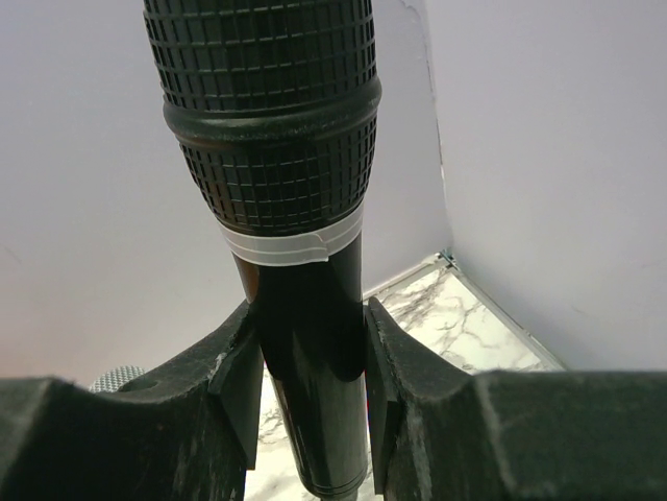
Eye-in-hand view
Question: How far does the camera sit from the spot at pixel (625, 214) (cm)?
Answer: 35.8

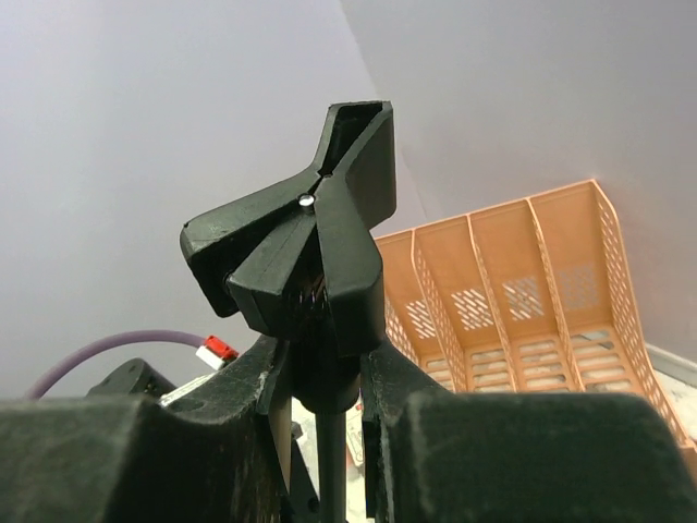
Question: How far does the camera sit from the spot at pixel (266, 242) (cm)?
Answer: 10.6

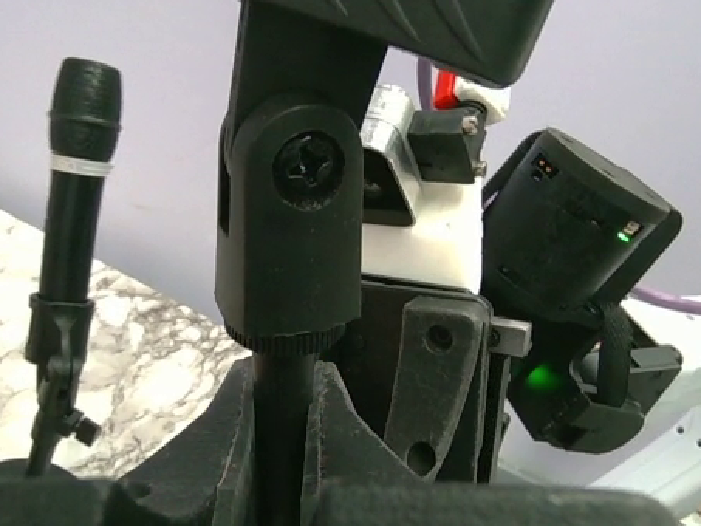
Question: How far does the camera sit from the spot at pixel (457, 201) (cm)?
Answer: 18.3

